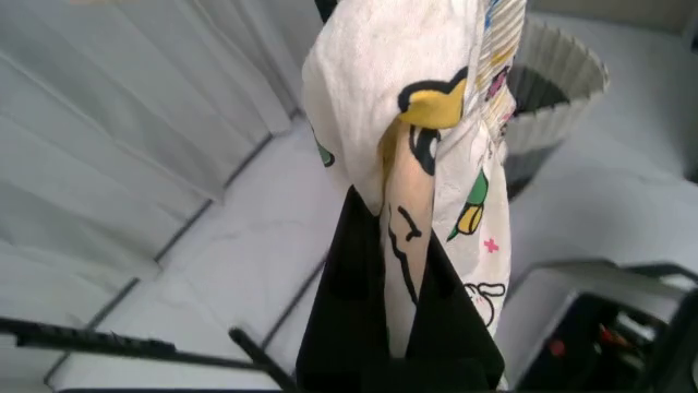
Estimate the camera's range to pixel column 116, row 43. No need to be exact. Write numbers in words. ninety-nine centimetres
Report the depth value at pixel column 53, row 73. No need to be exact. Write numbers in words. ninety-two centimetres
Seen from the camera, which is farther off, pixel column 302, row 254 or pixel column 513, row 181? pixel column 302, row 254
is pixel column 236, row 277 closer than 200 centimetres to the camera yep
